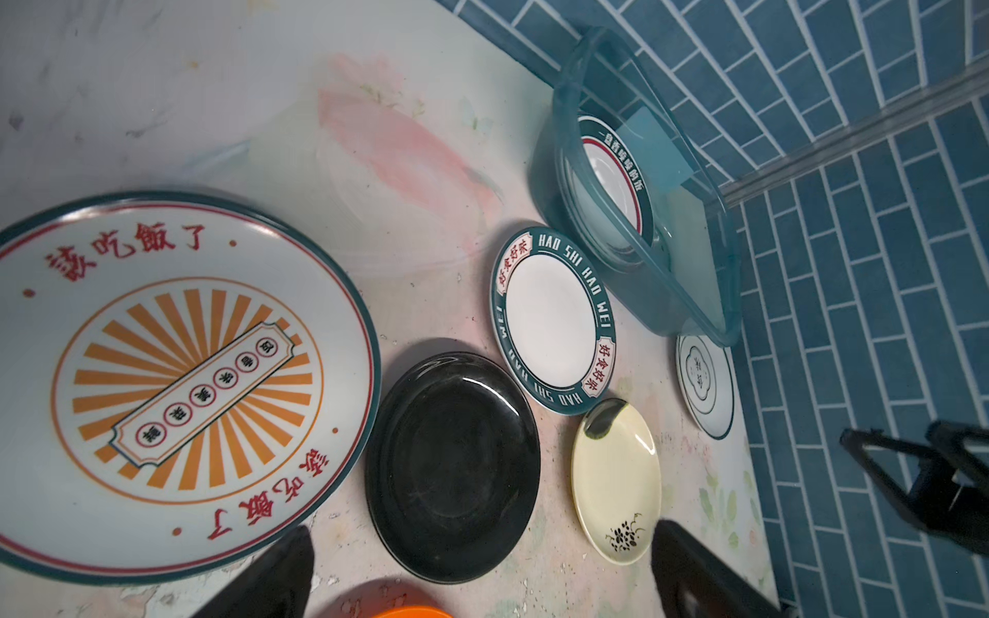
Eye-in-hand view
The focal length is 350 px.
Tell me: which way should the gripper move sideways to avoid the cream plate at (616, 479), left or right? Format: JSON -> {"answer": "left"}
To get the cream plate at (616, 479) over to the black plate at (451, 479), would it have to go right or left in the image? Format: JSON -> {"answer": "left"}
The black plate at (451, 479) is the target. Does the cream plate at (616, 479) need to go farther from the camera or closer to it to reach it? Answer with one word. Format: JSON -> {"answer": "closer"}
